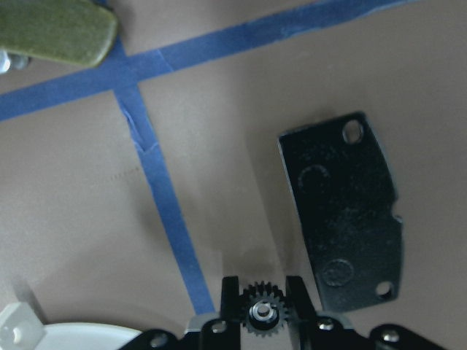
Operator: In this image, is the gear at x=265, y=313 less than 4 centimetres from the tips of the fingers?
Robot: Yes.
